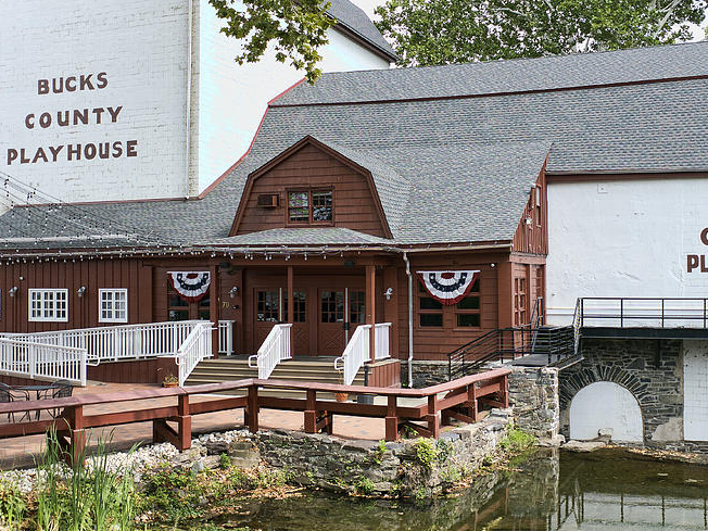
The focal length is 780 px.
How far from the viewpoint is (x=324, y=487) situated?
37.7 ft

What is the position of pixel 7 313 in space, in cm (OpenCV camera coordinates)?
(-951, 132, 2191)

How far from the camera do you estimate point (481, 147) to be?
2152 cm

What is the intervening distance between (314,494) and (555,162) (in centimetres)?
1241

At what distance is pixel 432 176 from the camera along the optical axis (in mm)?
20486

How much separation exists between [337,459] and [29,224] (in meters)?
15.5

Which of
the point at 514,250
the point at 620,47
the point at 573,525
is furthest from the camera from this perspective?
the point at 620,47

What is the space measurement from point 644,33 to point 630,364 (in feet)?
76.1

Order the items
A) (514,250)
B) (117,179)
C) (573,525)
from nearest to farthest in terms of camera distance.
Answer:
(573,525), (514,250), (117,179)

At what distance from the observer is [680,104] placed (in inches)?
826

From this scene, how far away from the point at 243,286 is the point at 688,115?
41.1 feet

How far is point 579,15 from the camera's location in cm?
3577

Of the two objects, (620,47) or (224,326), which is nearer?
(224,326)

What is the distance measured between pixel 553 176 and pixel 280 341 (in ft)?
27.4

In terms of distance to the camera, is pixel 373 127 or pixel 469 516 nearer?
pixel 469 516

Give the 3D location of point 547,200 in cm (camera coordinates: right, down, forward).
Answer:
(508, -171, 2032)

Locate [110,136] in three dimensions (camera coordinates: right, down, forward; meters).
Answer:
(-7.15, -3.79, 23.43)

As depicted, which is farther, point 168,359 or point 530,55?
point 530,55

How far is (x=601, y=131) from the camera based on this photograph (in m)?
21.0

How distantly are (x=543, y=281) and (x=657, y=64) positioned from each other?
8.01 m

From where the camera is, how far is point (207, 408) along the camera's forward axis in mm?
11683

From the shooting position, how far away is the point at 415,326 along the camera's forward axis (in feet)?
60.9

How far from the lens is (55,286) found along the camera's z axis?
70.4 ft
